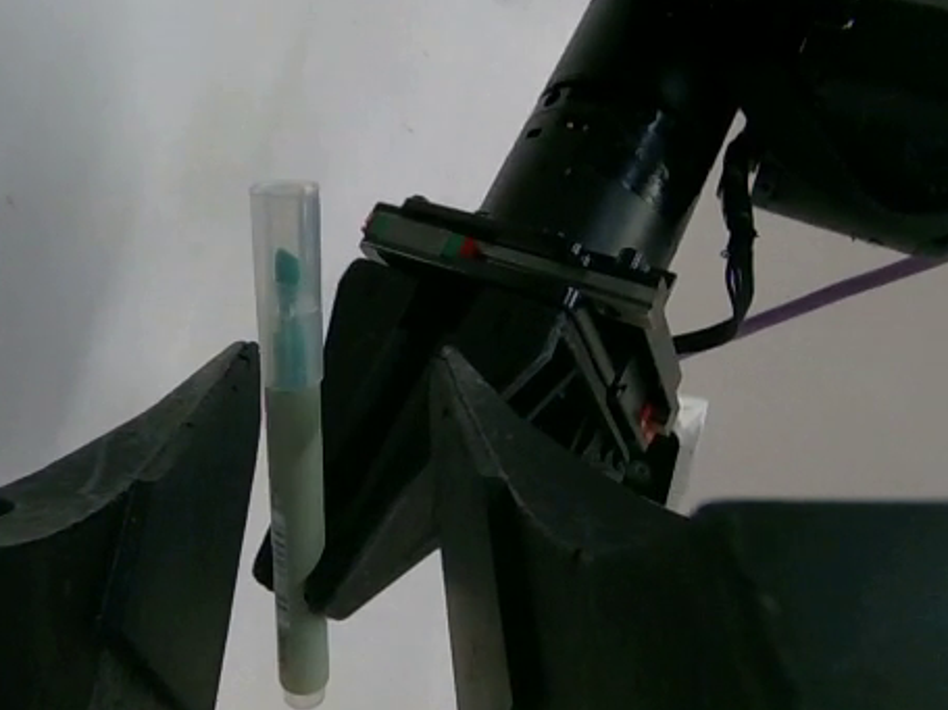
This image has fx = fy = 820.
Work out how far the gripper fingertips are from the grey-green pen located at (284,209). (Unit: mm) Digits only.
30

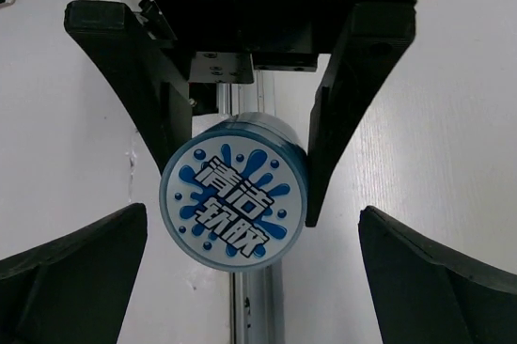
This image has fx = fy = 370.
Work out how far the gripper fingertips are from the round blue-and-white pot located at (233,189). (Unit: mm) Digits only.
15

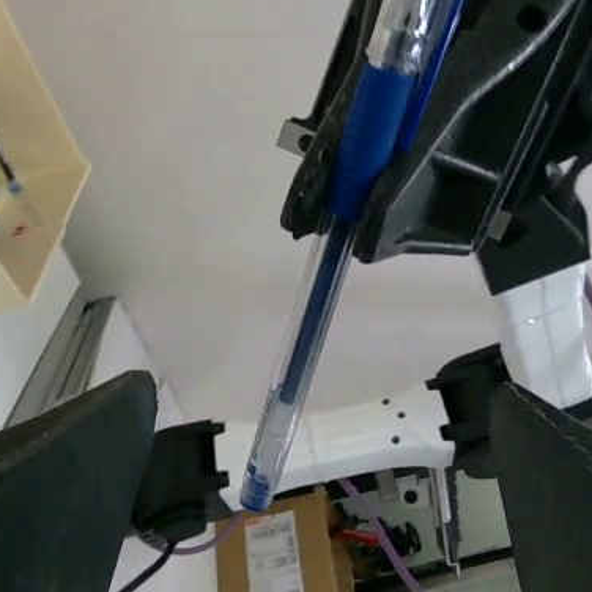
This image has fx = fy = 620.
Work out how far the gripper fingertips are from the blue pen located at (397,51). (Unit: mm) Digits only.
77

